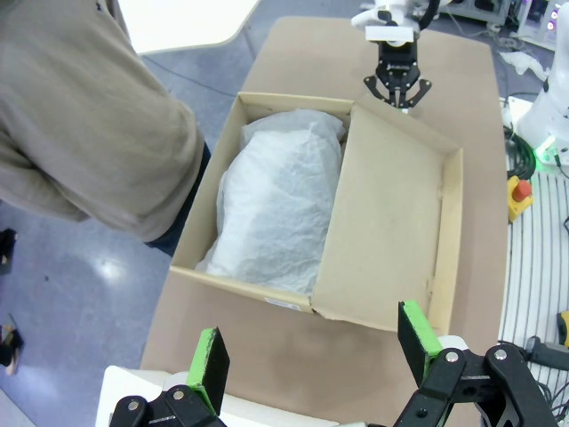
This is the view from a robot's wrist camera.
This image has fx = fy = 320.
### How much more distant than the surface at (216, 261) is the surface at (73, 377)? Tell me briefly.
Roughly 0.961m farther from the camera.

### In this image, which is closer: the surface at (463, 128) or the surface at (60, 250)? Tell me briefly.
The surface at (463, 128), it seems.

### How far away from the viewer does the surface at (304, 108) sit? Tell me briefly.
It's roughly 0.512m from the lens.

